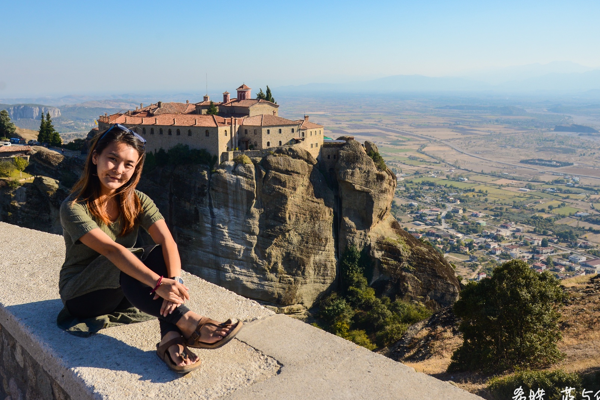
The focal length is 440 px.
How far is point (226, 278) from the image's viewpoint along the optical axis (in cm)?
3051

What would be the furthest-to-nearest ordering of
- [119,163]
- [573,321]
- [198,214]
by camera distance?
1. [198,214]
2. [573,321]
3. [119,163]

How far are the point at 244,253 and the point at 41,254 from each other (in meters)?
26.0

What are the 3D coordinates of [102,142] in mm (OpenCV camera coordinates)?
(-1392, -406, 3170)

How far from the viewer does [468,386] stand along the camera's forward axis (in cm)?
704

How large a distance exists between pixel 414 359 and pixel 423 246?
23585 millimetres

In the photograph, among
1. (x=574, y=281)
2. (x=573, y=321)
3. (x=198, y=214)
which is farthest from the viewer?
(x=198, y=214)

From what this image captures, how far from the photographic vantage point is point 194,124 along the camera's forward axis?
31083 millimetres

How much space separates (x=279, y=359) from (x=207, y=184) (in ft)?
92.9

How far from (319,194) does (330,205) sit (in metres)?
1.32

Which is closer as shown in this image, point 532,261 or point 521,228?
point 532,261

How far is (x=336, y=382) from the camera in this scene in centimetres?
271

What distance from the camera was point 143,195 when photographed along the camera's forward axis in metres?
3.47

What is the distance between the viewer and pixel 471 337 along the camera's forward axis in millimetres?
9208

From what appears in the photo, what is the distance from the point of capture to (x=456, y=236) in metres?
71.2

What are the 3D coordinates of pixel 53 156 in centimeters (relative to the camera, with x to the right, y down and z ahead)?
(-1773, -310, 3246)

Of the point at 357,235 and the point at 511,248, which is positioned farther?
the point at 511,248

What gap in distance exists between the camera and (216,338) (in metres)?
2.79

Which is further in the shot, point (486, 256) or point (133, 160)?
point (486, 256)

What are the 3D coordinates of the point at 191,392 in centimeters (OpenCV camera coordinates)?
(-63, 111, 258)

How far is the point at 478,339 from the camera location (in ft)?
29.8

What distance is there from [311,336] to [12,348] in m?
2.28

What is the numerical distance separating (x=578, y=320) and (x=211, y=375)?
37.1ft
